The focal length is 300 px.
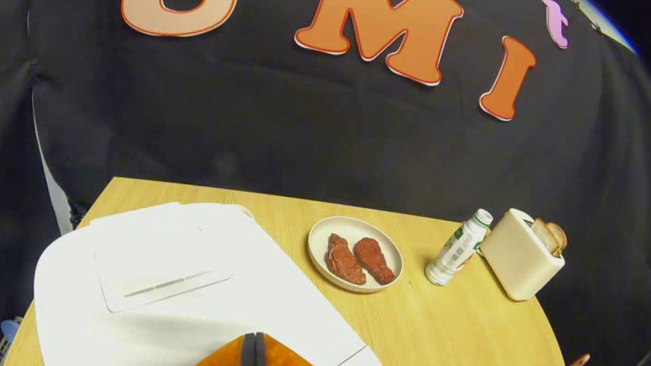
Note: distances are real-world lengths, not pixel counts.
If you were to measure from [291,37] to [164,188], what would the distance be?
475 millimetres

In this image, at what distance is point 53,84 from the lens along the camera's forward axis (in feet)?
1.557

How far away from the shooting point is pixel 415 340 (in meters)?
0.401

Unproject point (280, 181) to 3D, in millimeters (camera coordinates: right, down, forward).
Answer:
(-114, -6, 739)

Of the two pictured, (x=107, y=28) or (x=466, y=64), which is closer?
(x=107, y=28)

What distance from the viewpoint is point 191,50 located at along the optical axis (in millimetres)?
529

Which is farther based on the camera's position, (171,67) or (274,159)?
(274,159)

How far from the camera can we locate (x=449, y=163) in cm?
80.6

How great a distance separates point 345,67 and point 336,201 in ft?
1.304

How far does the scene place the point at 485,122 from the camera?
0.752 metres

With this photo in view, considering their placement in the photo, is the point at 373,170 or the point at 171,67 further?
the point at 373,170

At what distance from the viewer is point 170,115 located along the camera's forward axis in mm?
599

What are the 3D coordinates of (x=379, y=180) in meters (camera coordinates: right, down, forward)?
(0.149, -0.011, 0.789)

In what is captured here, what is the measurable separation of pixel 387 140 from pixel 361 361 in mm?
628

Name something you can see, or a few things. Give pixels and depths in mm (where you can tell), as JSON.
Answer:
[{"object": "small bottle", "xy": [457, 248], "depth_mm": 513}, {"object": "white rice cooker", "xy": [180, 291]}]

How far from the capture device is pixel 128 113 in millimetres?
577

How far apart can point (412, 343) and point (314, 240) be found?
29.1 cm

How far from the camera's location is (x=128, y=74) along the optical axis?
52.6 centimetres
